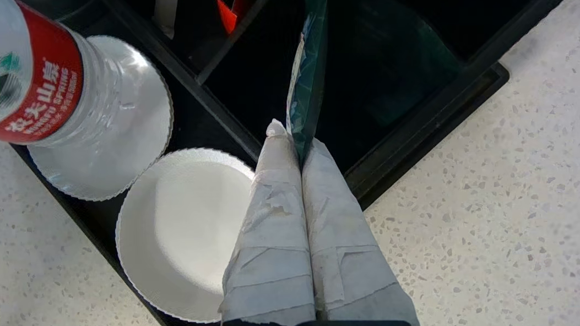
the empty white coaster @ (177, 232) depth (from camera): 22.1 cm.
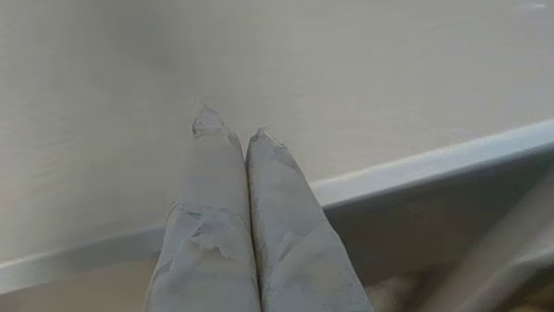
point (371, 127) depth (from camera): 48.8 cm.
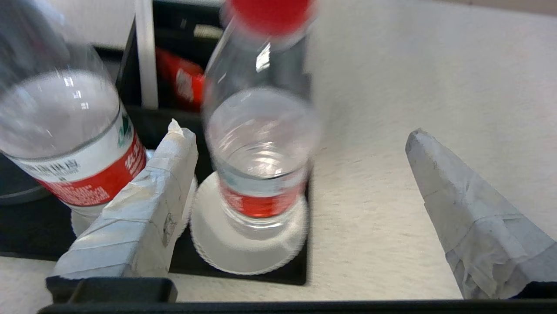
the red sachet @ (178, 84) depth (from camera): 26.5 cm.
